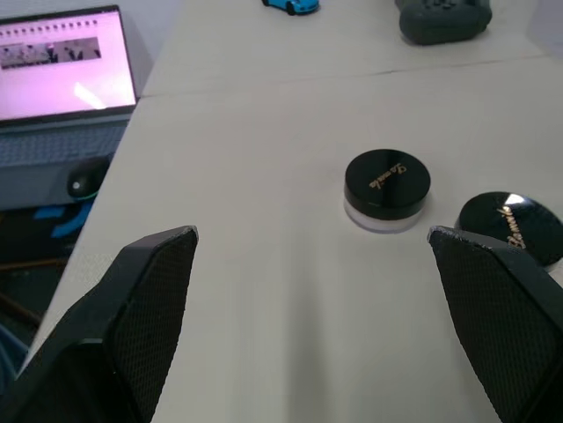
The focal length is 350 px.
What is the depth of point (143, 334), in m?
0.065
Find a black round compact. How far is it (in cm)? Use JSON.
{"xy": [388, 181], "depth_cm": 21.1}
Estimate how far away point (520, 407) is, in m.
0.063
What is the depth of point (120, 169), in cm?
28.7
